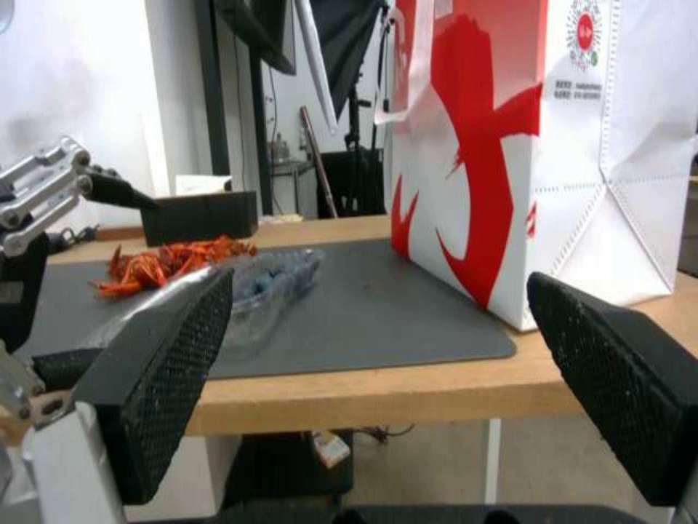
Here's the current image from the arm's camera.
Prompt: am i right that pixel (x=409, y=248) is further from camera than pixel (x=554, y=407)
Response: Yes

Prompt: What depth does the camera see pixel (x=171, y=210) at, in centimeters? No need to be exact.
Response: 74 cm

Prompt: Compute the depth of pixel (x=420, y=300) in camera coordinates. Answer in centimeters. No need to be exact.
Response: 40 cm

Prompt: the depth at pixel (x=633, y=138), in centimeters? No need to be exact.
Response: 32 cm

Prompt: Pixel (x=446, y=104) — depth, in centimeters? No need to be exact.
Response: 36 cm

